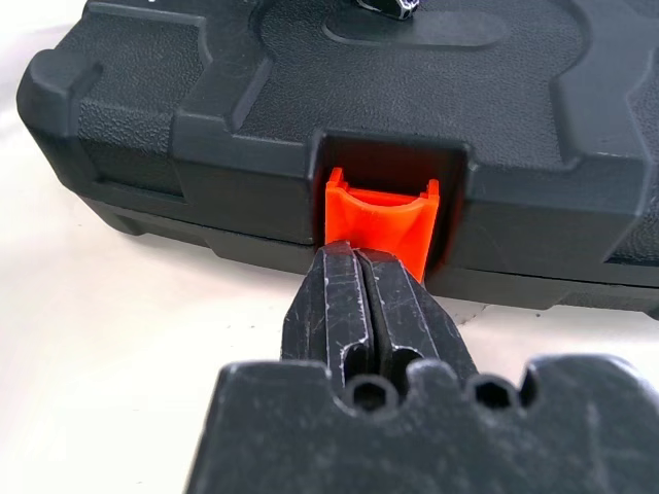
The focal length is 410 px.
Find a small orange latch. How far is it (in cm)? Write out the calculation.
Position in the image: (376, 211)
Edges: (324, 217), (432, 231)
Size in pixels = √((432 − 324)² + (231 − 217)²) = 109 px
Real size ≈ 2.8 cm
Distance from the camera = focal length × real size / size in pixels = 410 × 2.8 / 109 = 10.5 cm
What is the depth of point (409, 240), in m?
0.11
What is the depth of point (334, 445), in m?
0.04
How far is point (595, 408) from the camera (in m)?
0.04
